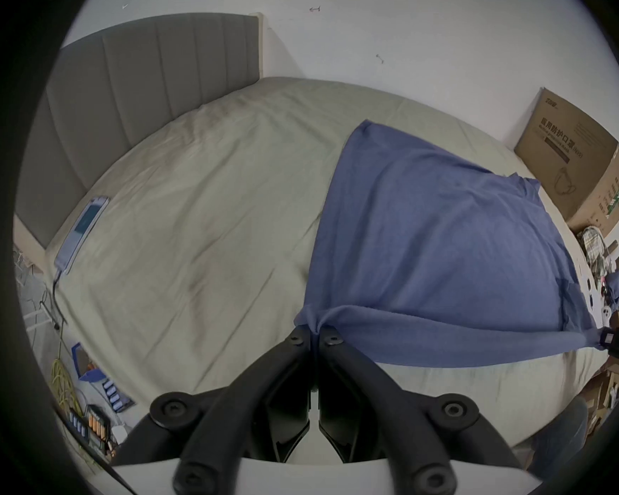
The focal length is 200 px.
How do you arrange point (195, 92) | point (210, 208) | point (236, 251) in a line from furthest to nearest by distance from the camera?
point (195, 92) → point (210, 208) → point (236, 251)

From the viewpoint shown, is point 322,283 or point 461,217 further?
point 461,217

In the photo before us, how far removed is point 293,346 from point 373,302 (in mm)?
103

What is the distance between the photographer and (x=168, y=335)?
13.4 centimetres

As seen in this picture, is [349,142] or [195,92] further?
[195,92]

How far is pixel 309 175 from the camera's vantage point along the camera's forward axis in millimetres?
260

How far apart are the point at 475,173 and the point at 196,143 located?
1.842 ft

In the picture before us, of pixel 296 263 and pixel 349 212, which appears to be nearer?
pixel 296 263

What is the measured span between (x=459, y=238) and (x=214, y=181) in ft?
1.092

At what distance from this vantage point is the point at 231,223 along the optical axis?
0.674ft

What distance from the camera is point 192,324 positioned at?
0.143 meters

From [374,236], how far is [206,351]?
0.190 m

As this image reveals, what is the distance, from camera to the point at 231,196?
22.9 centimetres

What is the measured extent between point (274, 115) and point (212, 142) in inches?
6.61

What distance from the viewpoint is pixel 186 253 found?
181 millimetres

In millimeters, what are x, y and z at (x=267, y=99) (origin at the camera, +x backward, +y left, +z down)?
(-477, 128, -434)

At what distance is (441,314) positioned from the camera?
0.518ft

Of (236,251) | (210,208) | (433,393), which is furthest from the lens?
(210,208)

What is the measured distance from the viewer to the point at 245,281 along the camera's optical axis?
6.68 inches

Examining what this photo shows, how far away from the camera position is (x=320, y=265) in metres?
0.183

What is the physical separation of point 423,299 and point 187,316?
0.214 metres

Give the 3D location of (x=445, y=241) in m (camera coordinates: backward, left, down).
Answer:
(-0.203, -0.162, -0.005)

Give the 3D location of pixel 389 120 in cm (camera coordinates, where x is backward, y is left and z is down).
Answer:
(-43.8, -21.3, -34.0)
